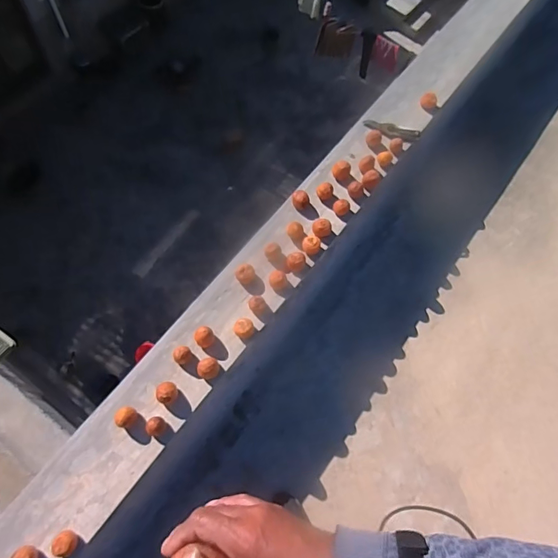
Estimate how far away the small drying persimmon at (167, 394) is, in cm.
106.6
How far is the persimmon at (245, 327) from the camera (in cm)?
114.2
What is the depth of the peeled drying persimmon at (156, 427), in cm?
104.1
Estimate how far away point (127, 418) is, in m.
1.019
